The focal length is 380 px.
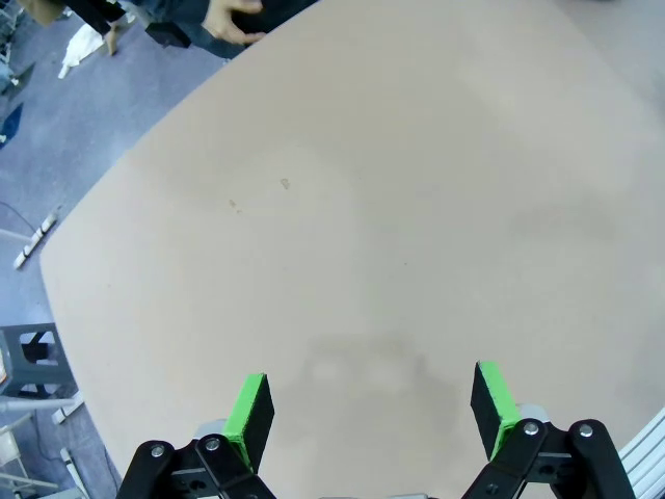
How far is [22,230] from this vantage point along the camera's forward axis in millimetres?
1710

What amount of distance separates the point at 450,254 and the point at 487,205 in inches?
2.15

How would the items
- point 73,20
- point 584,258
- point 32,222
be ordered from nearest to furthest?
point 584,258
point 32,222
point 73,20

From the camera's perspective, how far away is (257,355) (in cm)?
33.3

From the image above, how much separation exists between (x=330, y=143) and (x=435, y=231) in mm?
129

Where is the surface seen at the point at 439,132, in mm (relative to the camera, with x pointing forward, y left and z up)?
(324, -99, 112)

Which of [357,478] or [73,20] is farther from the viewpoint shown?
[73,20]

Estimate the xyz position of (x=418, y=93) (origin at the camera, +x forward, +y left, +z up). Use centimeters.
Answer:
(33.6, -8.4, 15.7)

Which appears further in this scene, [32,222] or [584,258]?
[32,222]

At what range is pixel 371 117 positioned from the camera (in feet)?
1.124

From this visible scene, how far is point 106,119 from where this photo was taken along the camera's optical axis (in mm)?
1644

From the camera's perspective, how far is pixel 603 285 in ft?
0.873

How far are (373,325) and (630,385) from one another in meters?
0.247

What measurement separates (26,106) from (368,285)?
10.031 ft

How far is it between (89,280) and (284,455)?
31.4 centimetres

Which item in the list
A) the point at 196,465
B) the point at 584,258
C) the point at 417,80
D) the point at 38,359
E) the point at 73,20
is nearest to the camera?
the point at 196,465

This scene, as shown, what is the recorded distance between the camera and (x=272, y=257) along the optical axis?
345mm

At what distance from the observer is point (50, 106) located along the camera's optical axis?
1851mm

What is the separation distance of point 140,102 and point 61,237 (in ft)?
4.882

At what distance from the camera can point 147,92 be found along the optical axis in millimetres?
1596

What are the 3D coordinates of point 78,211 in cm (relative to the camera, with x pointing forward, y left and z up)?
(42.7, 34.3, 5.8)

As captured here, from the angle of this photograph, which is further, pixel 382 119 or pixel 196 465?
pixel 382 119

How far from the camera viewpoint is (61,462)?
1.396 meters
